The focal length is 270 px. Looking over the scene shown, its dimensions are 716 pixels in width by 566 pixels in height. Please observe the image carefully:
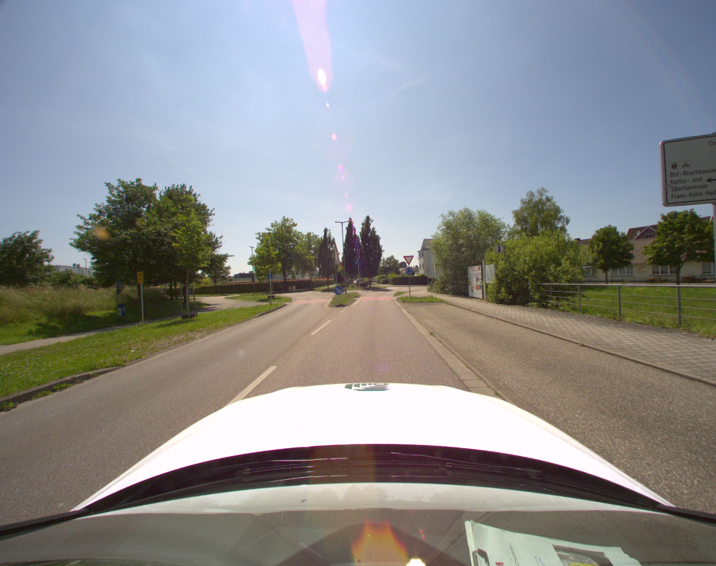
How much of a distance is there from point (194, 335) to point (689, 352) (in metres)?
12.5

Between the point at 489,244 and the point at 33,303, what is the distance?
29.4 m

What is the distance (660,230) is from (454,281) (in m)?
27.3

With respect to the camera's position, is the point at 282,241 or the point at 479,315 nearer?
the point at 479,315

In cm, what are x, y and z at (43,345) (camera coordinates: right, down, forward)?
(-1235, 244, 1034)

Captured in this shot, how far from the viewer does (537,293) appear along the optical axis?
11231mm

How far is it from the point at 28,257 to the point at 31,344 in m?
40.6

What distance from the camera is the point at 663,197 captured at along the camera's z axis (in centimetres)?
503

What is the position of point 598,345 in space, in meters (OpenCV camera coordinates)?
(4.66, 1.25, 5.30)

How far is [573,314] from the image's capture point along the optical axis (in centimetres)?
879

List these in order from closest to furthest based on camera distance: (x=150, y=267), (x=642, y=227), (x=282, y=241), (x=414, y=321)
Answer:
(x=414, y=321) < (x=150, y=267) < (x=282, y=241) < (x=642, y=227)

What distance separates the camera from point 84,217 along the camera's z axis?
17.9m

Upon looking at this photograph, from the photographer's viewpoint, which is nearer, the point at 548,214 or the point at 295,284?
the point at 548,214

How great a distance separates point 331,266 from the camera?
43301 mm

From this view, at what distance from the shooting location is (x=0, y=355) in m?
8.65

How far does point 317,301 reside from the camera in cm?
2376

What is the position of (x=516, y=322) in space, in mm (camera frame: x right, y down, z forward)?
(4765, 1241, 8288)

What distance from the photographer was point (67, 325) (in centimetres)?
1643

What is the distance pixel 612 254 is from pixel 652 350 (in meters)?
39.7

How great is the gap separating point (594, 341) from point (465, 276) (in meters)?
15.9

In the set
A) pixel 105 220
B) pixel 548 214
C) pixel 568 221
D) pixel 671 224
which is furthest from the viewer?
pixel 568 221

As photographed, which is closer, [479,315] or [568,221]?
[479,315]

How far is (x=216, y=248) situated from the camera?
26851 mm
